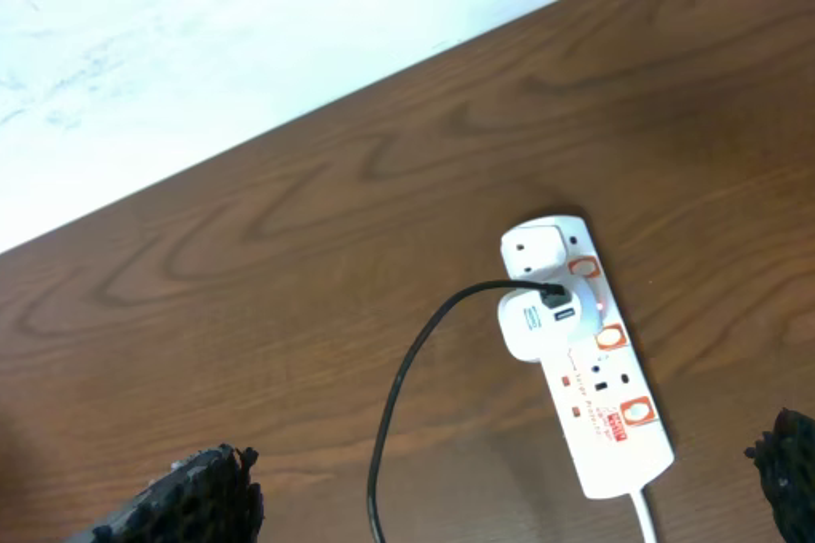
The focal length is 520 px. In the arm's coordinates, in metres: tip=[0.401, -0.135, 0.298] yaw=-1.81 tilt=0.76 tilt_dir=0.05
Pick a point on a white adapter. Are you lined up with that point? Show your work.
White adapter: at (563, 329)
Where the gripper would land if lowered straight down: (594, 452)
Error right in the picture ≈ -0.014 m
Error up in the picture ≈ 0.078 m
Picture right, in the arm's axes = (cos(yaw), sin(yaw)) = (cos(-1.81), sin(-1.81)) = (-0.237, -0.972)
Picture up, in the arm's axes = (-sin(yaw), cos(yaw)) = (0.972, -0.237)
Move = error right × picture right + error up × picture up = -0.014 × (-0.237, -0.972) + 0.078 × (0.972, -0.237) = (0.079, -0.005) m
Target = tip + move = (0.401, -0.135) + (0.079, -0.005) = (0.480, -0.140) m
Distance to move = √(0.079² + (-0.005)²) = 0.079 m
Lined up (within 0.02 m)? 0.079 ≥ 0.02, so no
